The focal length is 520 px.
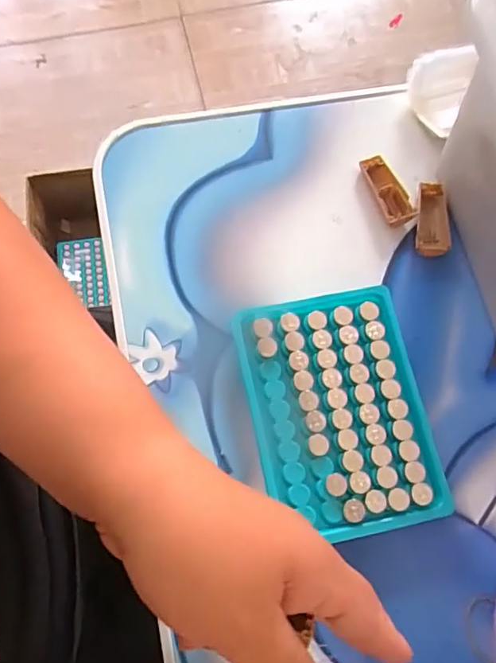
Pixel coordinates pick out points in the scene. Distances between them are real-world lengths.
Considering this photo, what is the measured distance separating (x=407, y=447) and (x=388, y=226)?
0.479 ft

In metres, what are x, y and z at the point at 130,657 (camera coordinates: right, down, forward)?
(-0.068, 0.188, 0.289)

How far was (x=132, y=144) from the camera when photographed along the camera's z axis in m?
0.36

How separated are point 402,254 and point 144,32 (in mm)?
972

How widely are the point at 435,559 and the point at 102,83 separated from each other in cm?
102.4

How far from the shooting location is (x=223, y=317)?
1.037 ft

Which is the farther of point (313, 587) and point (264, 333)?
point (264, 333)

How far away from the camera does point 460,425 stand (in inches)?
12.08

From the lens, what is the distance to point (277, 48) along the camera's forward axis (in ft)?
3.65

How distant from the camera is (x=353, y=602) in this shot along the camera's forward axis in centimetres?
19.8

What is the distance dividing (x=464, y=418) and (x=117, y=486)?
219mm

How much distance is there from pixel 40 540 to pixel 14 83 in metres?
1.01

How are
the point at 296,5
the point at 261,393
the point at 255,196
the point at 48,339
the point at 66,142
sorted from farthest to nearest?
the point at 296,5
the point at 66,142
the point at 255,196
the point at 261,393
the point at 48,339

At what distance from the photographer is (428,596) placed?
11.02 inches

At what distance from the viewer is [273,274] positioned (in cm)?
33.3

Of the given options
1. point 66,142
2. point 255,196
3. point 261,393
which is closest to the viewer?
point 261,393

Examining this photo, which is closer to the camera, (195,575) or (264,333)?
(195,575)

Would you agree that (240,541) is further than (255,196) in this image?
No

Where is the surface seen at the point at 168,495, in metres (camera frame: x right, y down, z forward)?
(-0.027, 0.056, 0.173)

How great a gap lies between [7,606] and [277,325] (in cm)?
22.2

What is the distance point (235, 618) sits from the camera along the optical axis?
16.8 cm

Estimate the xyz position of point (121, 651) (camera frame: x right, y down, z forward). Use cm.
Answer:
(-7.3, 18.4, 29.0)

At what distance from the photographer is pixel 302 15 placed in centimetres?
111.7
